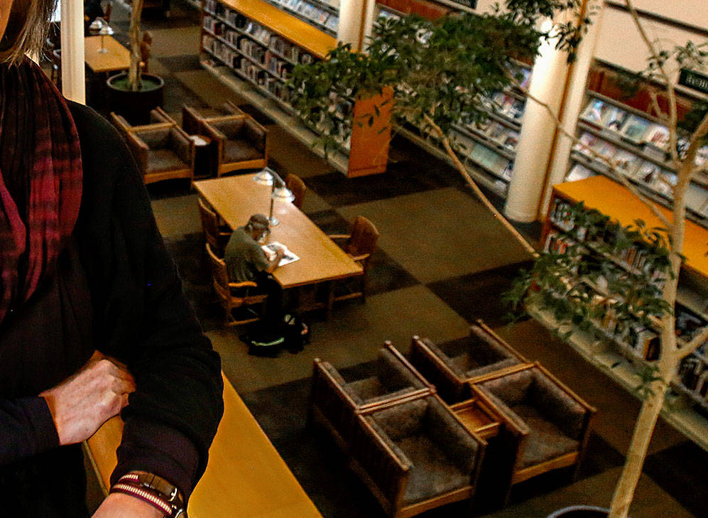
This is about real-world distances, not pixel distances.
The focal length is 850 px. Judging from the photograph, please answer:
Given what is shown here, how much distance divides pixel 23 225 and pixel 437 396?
16.2ft

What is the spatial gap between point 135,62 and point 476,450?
314 inches

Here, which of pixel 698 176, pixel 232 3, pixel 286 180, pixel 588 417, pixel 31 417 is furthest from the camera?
pixel 232 3

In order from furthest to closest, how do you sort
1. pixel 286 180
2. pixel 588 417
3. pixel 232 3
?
pixel 232 3 > pixel 286 180 > pixel 588 417

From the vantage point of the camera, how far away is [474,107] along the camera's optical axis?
4284mm

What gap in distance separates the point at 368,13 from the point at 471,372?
6.63 meters

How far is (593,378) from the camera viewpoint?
7.39 metres

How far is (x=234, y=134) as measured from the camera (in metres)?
10.3

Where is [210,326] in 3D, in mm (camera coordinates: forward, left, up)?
(7302, 1247, -581)

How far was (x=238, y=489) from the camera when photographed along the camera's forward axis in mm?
1277

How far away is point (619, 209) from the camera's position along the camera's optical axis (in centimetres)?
722

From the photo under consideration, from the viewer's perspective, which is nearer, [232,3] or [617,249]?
[617,249]

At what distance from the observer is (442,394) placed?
6.39 metres

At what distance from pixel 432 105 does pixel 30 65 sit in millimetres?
3040

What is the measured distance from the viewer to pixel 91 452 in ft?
3.99

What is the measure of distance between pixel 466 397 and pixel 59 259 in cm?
515

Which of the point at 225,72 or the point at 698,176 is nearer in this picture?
the point at 698,176

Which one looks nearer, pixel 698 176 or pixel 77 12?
pixel 77 12

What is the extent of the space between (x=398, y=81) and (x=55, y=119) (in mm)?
3178

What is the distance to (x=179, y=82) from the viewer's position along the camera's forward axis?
13.1 metres

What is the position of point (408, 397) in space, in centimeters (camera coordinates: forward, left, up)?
(592, -36, -94)

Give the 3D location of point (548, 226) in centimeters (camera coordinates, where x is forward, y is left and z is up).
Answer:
(779, -170, 29)

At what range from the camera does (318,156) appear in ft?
36.0
